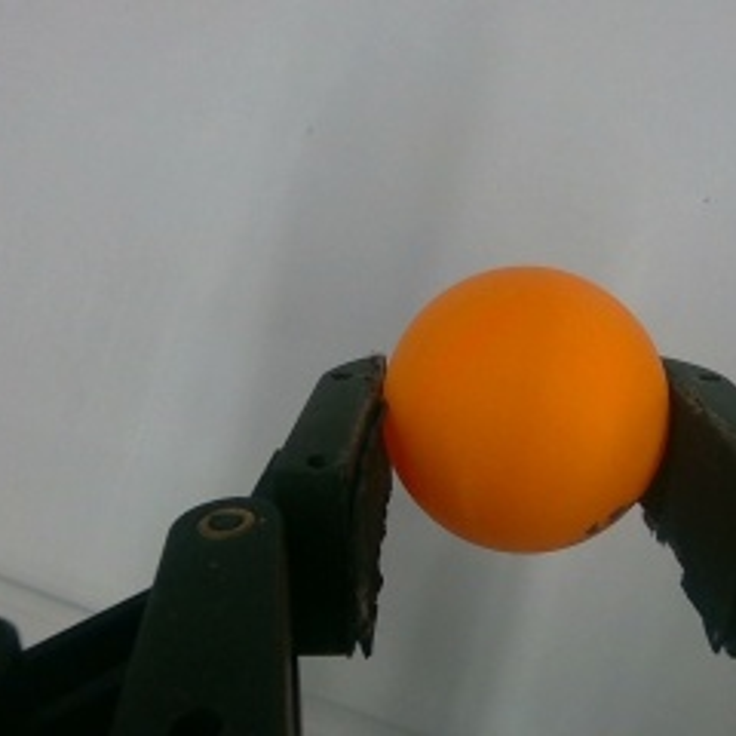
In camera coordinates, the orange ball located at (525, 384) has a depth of 75 mm.
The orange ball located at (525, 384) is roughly 34 mm across.
